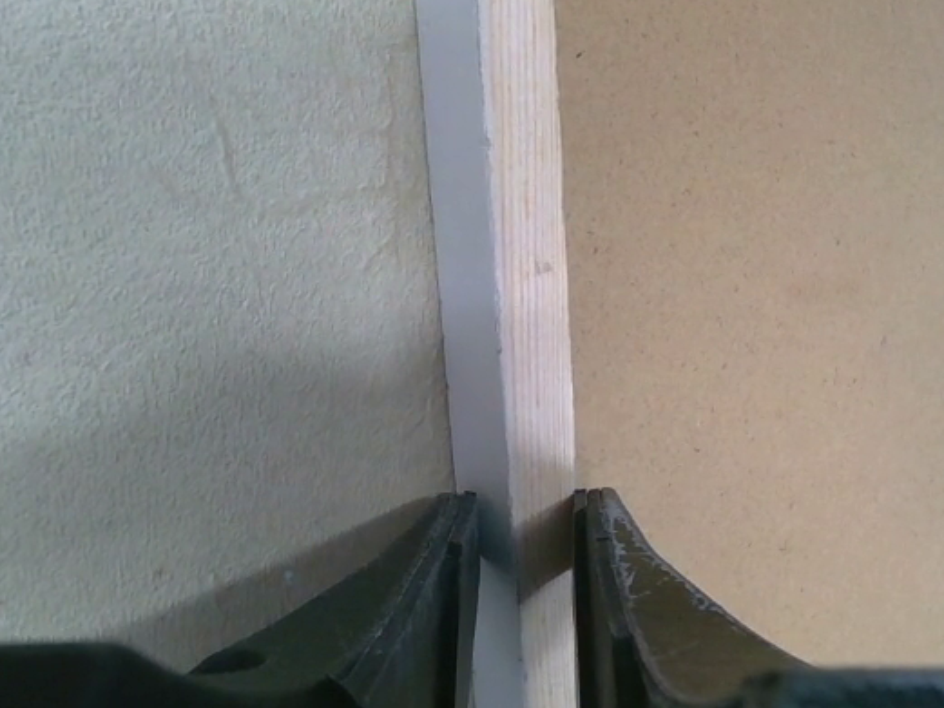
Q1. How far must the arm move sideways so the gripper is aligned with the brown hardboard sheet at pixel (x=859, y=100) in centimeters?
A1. 8.4 centimeters right

